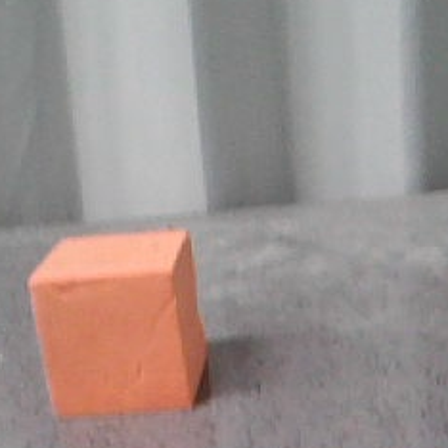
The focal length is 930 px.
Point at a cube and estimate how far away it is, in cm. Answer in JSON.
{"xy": [113, 297], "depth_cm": 37.0}
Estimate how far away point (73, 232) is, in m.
0.69
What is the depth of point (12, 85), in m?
0.67
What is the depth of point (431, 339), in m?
0.45
